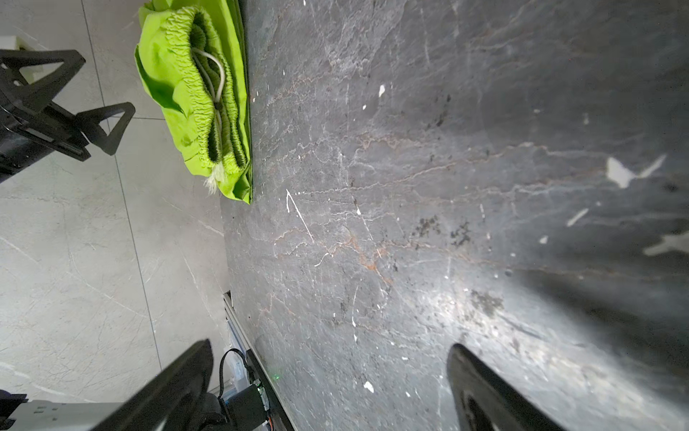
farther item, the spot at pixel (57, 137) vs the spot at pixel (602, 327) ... The spot at pixel (57, 137).
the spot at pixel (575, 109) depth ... 8.5 centimetres.
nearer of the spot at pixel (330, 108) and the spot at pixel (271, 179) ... The spot at pixel (330, 108).
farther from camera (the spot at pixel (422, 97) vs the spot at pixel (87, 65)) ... The spot at pixel (87, 65).
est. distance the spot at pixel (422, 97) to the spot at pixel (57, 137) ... 41.8 centimetres.
